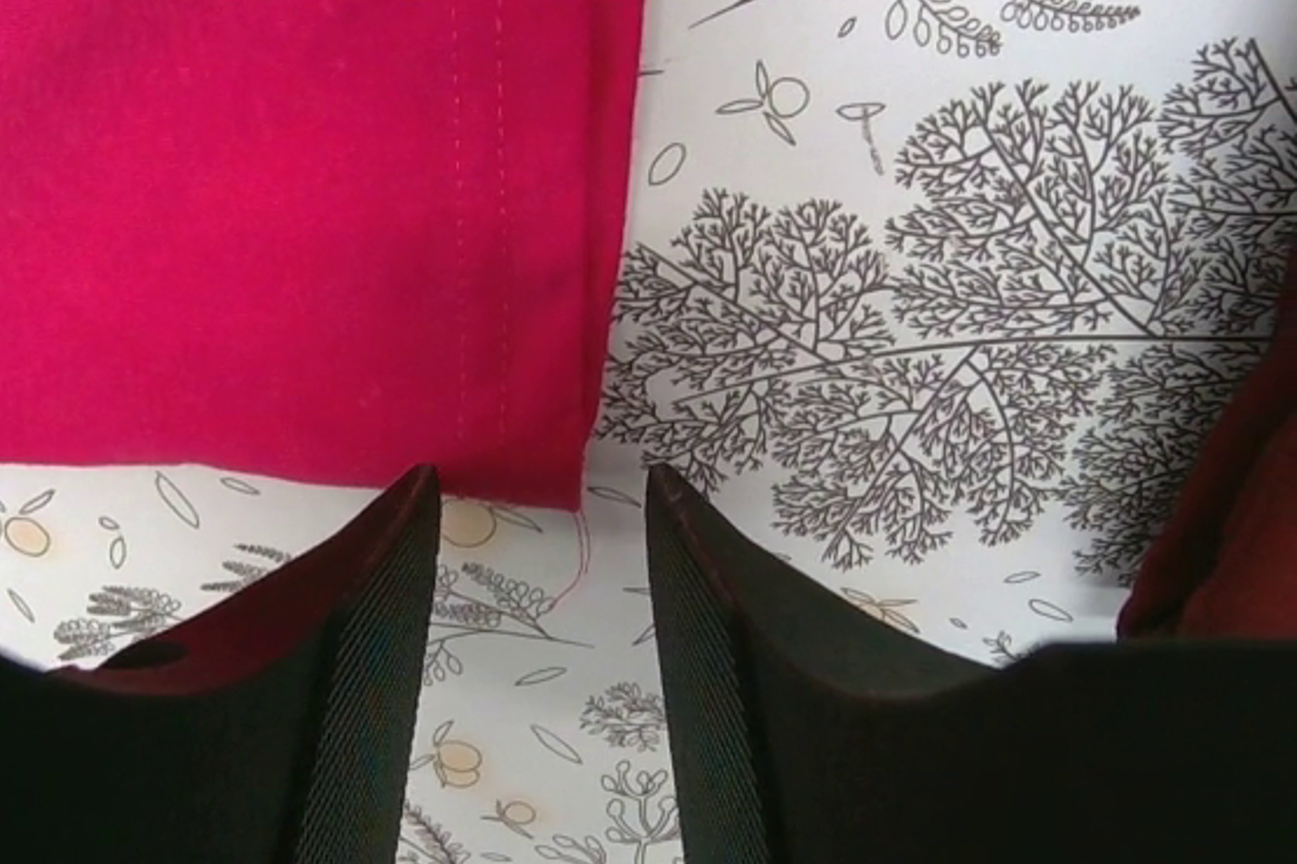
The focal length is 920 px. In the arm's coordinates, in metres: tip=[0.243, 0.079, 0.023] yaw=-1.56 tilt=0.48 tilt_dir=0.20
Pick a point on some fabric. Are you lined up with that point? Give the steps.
Fabric: at (216, 106)
Going straight down, the gripper lands at: (547, 453)
Error right in the picture ≈ -0.050 m
Error up in the picture ≈ 0.058 m
Picture right, in the arm's axes = (cos(yaw), sin(yaw)) = (cos(-1.56), sin(-1.56)) = (0.011, -1.000)
Picture up, in the arm's axes = (-sin(yaw), cos(yaw)) = (1.000, 0.011)
Move = error right * picture right + error up * picture up = -0.050 * (0.011, -1.000) + 0.058 * (1.000, 0.011) = (0.057, 0.051) m
Goal = tip + move = (0.243, 0.079) + (0.057, 0.051) = (0.300, 0.130) m
Length of the move = sqrt(0.057^2 + 0.051^2) = 0.076 m
Lined up (within 0.02 m)? 0.076 >= 0.02, so no
